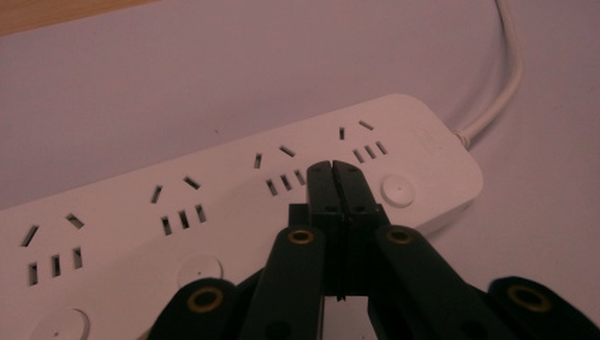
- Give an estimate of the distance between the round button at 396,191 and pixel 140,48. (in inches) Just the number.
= 7.6
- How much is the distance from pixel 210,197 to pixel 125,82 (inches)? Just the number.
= 4.8
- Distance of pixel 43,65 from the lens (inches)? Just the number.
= 7.5
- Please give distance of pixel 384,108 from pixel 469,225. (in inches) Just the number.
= 3.0
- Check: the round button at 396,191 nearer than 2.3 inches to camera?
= no
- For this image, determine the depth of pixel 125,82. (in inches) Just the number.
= 7.5
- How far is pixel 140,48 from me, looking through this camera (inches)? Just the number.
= 8.2
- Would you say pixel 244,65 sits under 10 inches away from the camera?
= yes
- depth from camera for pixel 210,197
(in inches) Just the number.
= 4.7
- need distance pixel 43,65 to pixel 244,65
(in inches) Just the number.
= 4.9
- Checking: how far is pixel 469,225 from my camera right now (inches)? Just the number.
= 6.3
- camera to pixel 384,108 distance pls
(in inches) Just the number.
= 6.2
